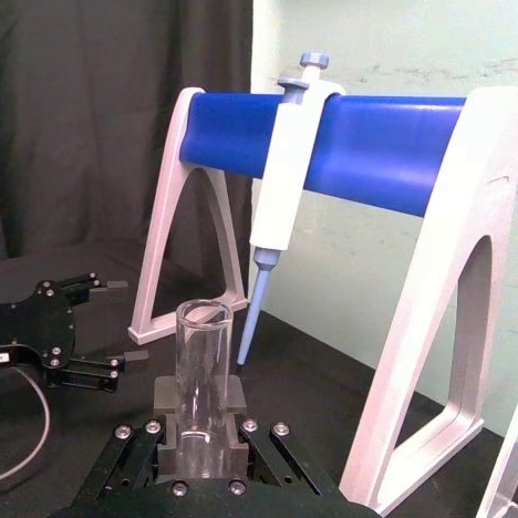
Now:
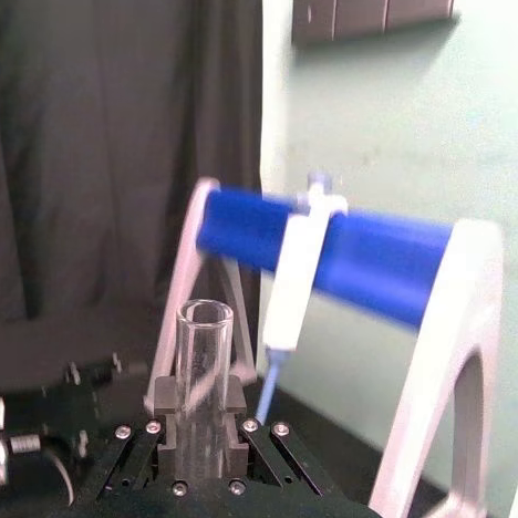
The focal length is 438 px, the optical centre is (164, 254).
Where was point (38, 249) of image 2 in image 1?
[16, 183]
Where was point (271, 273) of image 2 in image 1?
[260, 176]
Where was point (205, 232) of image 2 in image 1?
[189, 141]
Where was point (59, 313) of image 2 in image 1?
[41, 252]
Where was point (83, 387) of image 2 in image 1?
[56, 301]
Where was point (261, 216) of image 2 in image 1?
[249, 115]
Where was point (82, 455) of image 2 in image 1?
[55, 366]
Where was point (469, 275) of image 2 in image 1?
[486, 140]
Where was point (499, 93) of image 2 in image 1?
out of view
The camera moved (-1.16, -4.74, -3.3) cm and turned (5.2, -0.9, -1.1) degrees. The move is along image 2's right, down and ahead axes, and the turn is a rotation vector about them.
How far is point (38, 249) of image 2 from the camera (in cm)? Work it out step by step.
Same point in image 1: (16, 183)
Lens distortion: small
Corrected for the turn = (16, 183) rotated by (-5.2, 0.9, 1.1) degrees = (26, 221)
Parallax in y = 221 - 249 = -28 px
Pixels from centre = 221 - 254 = -33 px
Depth = (focal length × move down - pixels from centre × move ahead) / parallax = (438 × (-4.74) - (-33) × (-3.3)) / (-28) = (-2076.12 - 108.9) / (-28) = -2185.02 / (-28) = 78.0 cm
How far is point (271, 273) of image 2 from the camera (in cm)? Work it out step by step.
Same point in image 1: (260, 176)
Lens distortion: small
Corrected for the turn = (260, 176) rotated by (-5.2, 0.9, 1.1) degrees = (267, 218)
Parallax in y = 218 - 273 = -55 px
Pixels from centre = 218 - 254 = -36 px
Depth = (focal length × move down - pixels from centre × move ahead) / parallax = (438 × (-4.74) - (-36) × (-3.3)) / (-55) = (-2076.12 - 118.8) / (-55) = -2194.92 / (-55) = 39.9 cm
